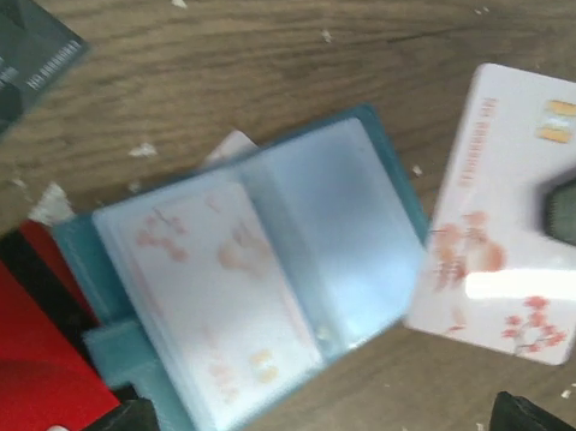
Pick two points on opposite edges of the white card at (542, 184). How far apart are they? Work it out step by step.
Actual size ≈ 8.4 cm
Edge pixels: (496, 350), (571, 83)
Size in the image = sqrt((571 - 496)^2 + (350 - 83)^2) = 277 px
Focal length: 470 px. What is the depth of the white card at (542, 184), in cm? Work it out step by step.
Distance = focal length * actual size / size in the image = 470 * 8.4 / 277 = 14.3 cm
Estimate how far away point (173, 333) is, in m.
0.173
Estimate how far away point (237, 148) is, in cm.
21.6
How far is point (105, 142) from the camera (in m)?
0.192
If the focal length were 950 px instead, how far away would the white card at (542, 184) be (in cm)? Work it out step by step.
Distance = focal length * actual size / size in the image = 950 * 8.4 / 277 = 28.8 cm
